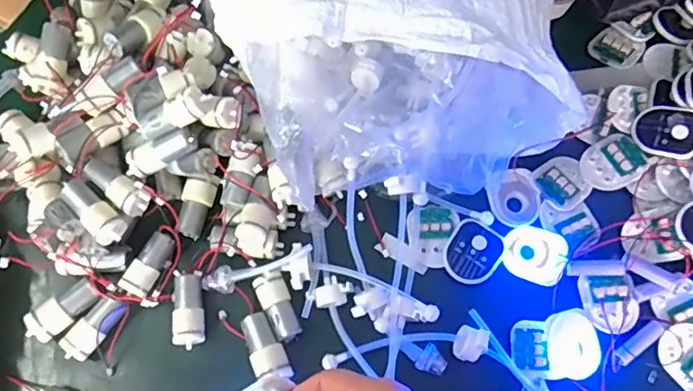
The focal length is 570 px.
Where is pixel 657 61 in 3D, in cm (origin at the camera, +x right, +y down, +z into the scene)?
(32.2, -13.9, 58.9)

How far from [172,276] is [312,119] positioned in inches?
7.67

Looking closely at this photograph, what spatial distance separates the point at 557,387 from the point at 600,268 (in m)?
0.115

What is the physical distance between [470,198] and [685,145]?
20.6cm

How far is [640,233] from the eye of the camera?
0.527m

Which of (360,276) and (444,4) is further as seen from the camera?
(360,276)

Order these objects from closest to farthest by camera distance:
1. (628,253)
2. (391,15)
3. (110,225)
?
(391,15) → (110,225) → (628,253)

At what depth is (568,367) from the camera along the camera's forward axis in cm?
49.8

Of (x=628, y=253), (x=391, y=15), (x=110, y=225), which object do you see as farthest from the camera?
(x=628, y=253)

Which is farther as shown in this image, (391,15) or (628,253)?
(628,253)

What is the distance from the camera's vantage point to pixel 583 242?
1.737 ft

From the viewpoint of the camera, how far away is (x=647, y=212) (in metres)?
0.534

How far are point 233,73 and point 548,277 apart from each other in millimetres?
351

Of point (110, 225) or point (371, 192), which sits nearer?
point (110, 225)

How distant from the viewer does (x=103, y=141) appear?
0.515m

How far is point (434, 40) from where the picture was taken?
424 millimetres

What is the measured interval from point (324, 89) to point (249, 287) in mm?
192

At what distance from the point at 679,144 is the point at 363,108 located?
0.986 ft

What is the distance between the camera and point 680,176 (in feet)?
1.769

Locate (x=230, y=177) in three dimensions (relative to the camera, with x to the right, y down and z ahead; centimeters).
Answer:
(-10.5, -1.6, 51.7)

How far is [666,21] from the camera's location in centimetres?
61.5

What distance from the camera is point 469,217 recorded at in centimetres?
54.3

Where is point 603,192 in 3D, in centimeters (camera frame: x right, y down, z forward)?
(24.7, -0.3, 54.6)
